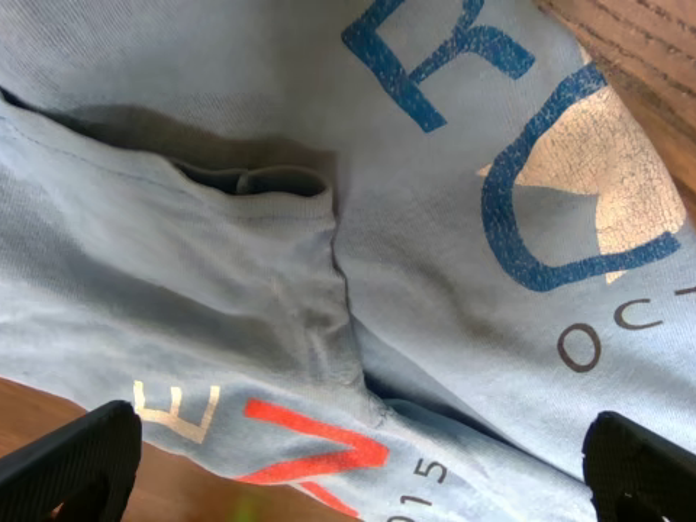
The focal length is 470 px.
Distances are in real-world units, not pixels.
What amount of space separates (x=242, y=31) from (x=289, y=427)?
0.13 metres

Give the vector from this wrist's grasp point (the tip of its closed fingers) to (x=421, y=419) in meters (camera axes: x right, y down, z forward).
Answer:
(0.022, 0.020, 0.064)

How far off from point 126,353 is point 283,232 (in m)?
0.09

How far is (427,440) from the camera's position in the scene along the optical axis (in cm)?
15.8

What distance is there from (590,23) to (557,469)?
137 mm

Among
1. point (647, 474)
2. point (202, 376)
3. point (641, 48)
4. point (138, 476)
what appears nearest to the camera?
point (647, 474)

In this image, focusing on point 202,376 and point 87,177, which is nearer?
point 87,177

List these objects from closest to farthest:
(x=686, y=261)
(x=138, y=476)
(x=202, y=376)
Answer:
1. (x=686, y=261)
2. (x=202, y=376)
3. (x=138, y=476)

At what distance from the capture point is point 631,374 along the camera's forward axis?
137 mm

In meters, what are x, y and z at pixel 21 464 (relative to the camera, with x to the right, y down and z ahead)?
(-0.046, 0.029, 0.067)

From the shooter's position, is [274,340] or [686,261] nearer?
[686,261]

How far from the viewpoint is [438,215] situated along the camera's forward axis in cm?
12.7

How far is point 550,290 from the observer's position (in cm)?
13.2

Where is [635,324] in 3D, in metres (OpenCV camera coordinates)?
(0.083, 0.018, 0.132)

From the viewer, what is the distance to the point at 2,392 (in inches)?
8.76

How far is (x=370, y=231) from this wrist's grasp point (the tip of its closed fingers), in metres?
0.06

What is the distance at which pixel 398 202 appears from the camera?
128 millimetres

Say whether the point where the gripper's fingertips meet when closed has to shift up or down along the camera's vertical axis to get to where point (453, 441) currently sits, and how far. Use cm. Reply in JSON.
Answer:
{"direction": "down", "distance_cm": 2.7}

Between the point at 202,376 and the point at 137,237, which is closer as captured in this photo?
the point at 137,237

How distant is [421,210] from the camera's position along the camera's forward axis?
0.13 metres

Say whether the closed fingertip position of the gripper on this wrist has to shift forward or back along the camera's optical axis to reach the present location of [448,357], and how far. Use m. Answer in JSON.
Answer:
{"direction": "forward", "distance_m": 0.050}

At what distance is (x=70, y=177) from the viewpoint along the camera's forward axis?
14.4 centimetres

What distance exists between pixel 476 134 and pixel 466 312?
53 mm

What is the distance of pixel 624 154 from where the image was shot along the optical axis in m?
0.11

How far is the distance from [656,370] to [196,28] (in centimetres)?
15.8

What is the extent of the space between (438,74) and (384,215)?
0.04 meters

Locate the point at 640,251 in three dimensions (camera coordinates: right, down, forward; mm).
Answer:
(77, -3, 121)
